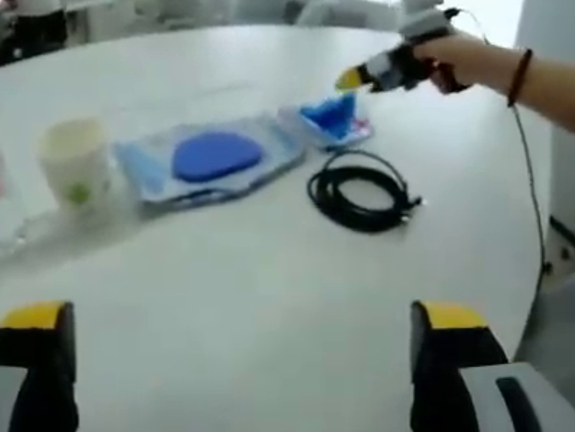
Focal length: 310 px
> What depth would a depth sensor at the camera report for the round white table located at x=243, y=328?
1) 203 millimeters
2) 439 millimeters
1)
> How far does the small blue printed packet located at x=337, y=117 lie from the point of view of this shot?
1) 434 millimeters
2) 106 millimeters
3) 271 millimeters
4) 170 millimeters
1)
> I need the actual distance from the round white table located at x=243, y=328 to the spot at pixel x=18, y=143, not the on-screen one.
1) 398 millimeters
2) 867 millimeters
1)
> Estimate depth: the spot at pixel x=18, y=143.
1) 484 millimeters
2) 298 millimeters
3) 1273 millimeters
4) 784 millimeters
2)
